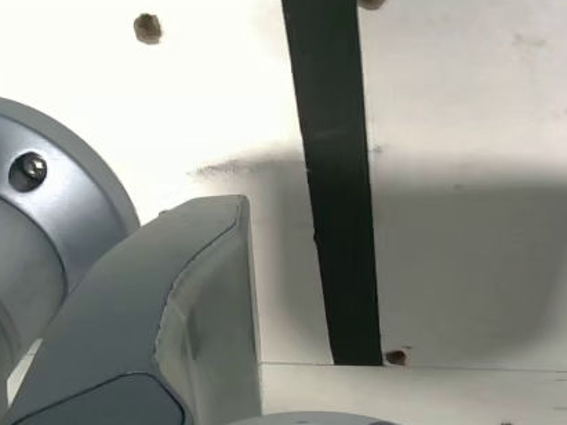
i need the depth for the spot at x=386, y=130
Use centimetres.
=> roughly 16.6 centimetres
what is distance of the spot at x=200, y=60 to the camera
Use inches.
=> roughly 6.4 inches
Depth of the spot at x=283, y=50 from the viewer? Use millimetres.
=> roughly 158 millimetres
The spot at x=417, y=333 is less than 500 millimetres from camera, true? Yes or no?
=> yes
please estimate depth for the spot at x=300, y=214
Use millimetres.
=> roughly 186 millimetres
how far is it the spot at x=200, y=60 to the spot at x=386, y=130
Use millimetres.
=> roughly 60 millimetres
